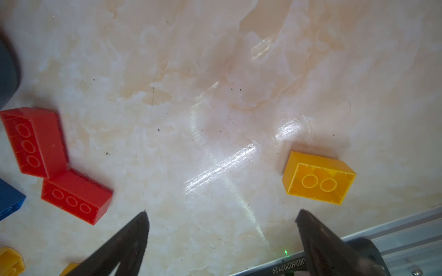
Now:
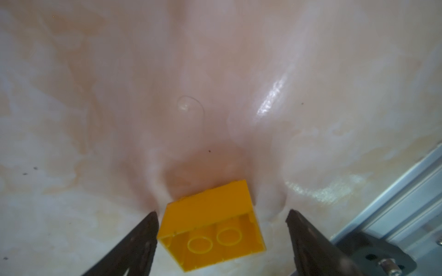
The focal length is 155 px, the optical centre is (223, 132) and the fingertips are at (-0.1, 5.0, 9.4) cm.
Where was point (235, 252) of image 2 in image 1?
[323, 196]
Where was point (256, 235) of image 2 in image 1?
[345, 191]
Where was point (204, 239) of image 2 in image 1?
[315, 178]
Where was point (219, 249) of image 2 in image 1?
[316, 190]
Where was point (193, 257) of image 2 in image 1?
[299, 186]
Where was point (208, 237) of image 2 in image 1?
[318, 179]
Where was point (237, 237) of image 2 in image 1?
[332, 187]
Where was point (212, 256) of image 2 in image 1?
[309, 192]
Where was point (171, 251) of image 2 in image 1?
[297, 174]
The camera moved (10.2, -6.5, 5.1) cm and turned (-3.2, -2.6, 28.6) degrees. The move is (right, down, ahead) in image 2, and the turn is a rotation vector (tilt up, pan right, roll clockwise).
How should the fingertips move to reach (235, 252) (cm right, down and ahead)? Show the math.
In image 1: (323, 196)
Lens distortion: small
Without the rotation = (323, 196) rotated by (3.2, 2.6, -28.6) degrees = (349, 130)
Disparity in y = 130 − 252 = -122 px
Pixels from centre = 130 − 132 = -2 px
Depth = (focal length × move down − pixels from centre × move ahead) / disparity = (155 × (-6.5) − (-2) × 5.1) / (-122) = (-1007.5 − (-10.2)) / (-122) = -997.3 / (-122) = 8.2 cm
Right of the camera ≈ 0.6 cm
Down from the camera ≈ 6.0 cm
Offset = (right, down, depth) − fingertips = (0.6, 6.0, 8.2) − (-0.1, 5.0, 9.4) = (0.7, 1.0, -1.2) cm
Between the fingers? yes
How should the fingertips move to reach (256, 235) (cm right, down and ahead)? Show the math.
In image 1: (345, 191)
Lens distortion: small
Without the rotation = (345, 191) rotated by (3.2, 2.6, -28.6) degrees = (367, 115)
Disparity in y = 115 − 235 = -120 px
Pixels from centre = 115 − 132 = -17 px
Depth = (focal length × move down − pixels from centre × move ahead) / disparity = (155 × (-6.5) − (-17) × 5.1) / (-120) = (-1007.5 − (-86.7)) / (-120) = -920.8 / (-120) = 7.7 cm
Right of the camera ≈ 1.7 cm
Down from the camera ≈ 4.8 cm
Offset = (right, down, depth) − fingertips = (1.7, 4.8, 7.7) − (-0.1, 5.0, 9.4) = (1.8, -0.2, -1.7) cm
Between the fingers? yes
